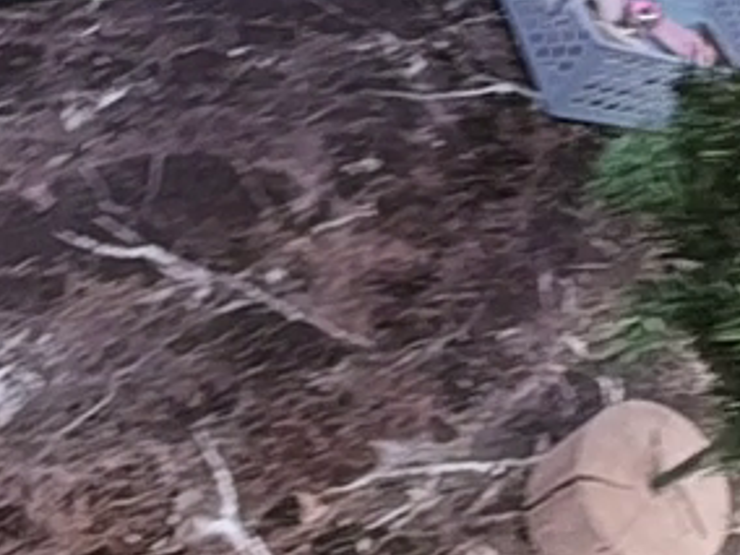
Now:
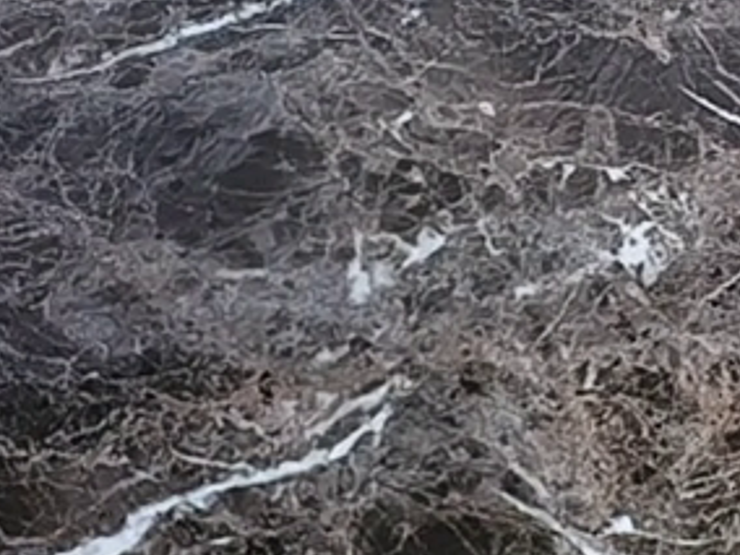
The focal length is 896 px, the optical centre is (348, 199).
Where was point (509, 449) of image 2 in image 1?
out of view
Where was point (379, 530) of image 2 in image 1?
out of view
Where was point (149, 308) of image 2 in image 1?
out of view
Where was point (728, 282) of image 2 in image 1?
[88, 413]
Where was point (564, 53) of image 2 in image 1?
out of view
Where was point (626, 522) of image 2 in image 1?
out of view
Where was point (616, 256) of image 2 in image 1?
out of view
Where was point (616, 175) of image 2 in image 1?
out of view
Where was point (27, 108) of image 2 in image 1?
out of view
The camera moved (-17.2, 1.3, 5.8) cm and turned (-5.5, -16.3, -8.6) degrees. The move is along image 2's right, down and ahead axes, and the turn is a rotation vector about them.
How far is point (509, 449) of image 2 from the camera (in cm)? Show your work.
Same point in image 1: out of view, so can't triangulate
Depth by eye ≈ 29.4 cm
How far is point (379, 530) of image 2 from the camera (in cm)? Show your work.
Same point in image 1: out of view, so can't triangulate
Depth by eye ≈ 27.2 cm
